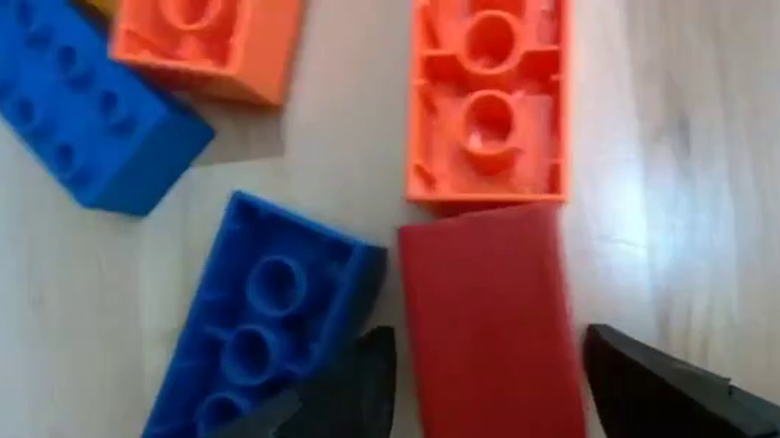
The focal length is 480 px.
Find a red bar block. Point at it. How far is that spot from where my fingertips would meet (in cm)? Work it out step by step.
Where the fingertips would meet: pixel (499, 348), depth ~ 10.9 cm
Red bar block: pixel (497, 365), depth ~ 8.1 cm
Ahead = object depth - fingertip depth = 8.1 - 10.9 = -2.8 cm
Right of the fingertips ~ -0.3 cm
Down from the fingertips ~ -0.2 cm
Distance = sqrt(ahead**2 + right**2 + down**2) = sqrt((-2.8)**2 + (-0.3)**2 + (-0.2)**2) = 2.8 cm
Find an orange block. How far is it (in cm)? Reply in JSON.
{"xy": [210, 46], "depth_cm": 10.4}
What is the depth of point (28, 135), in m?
0.11
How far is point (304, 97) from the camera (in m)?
0.12
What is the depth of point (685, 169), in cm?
10.4
